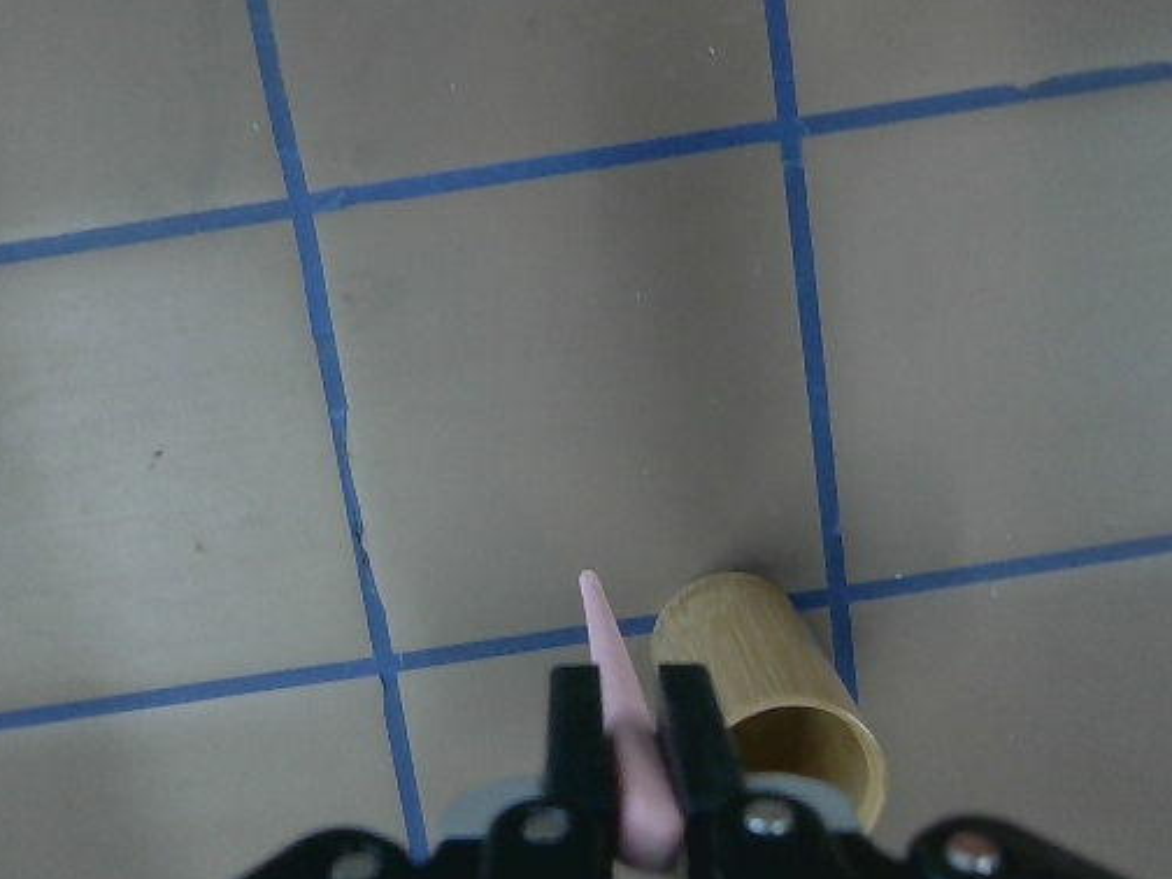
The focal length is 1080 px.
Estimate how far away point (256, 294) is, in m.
0.527
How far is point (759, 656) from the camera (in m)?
0.468
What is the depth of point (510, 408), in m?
0.540
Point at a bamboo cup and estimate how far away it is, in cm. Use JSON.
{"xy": [798, 682], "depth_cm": 44.5}
